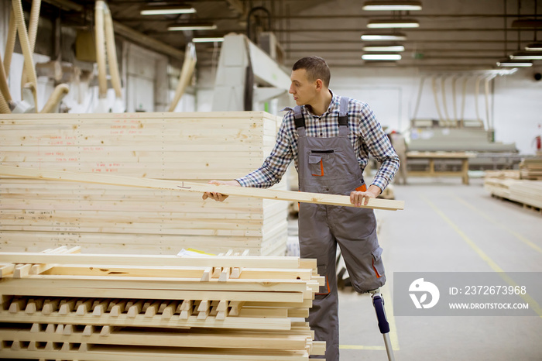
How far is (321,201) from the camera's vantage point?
2.76 meters

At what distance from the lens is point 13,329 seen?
264cm

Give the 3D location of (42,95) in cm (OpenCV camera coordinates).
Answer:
(-572, -212, 1194)

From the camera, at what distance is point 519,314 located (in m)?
4.58

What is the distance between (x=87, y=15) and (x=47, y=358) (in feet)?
42.3

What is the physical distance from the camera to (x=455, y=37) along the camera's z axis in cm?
2142

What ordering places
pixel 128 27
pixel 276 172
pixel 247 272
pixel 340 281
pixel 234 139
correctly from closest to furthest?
pixel 247 272
pixel 276 172
pixel 234 139
pixel 340 281
pixel 128 27

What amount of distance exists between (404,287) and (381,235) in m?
2.81

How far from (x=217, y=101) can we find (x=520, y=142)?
65.4ft

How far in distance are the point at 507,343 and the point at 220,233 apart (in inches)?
106

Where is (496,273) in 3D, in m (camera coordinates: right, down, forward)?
(2.79, 1.15, 5.91)

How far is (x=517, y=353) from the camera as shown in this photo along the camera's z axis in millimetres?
3725

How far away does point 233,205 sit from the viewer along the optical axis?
470 centimetres

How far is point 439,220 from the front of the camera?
386 inches

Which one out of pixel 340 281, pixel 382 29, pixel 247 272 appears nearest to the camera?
pixel 247 272

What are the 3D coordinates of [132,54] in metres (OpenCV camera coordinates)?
(-5.00, -4.52, 17.17)

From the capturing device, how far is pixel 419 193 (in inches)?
579

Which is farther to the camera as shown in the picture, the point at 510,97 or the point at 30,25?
the point at 510,97

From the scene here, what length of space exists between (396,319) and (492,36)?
20.5 m

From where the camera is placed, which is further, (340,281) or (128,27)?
(128,27)

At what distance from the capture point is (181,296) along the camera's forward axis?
2.50 metres

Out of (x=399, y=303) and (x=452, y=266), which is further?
(x=452, y=266)

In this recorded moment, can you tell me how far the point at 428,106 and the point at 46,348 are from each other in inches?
878
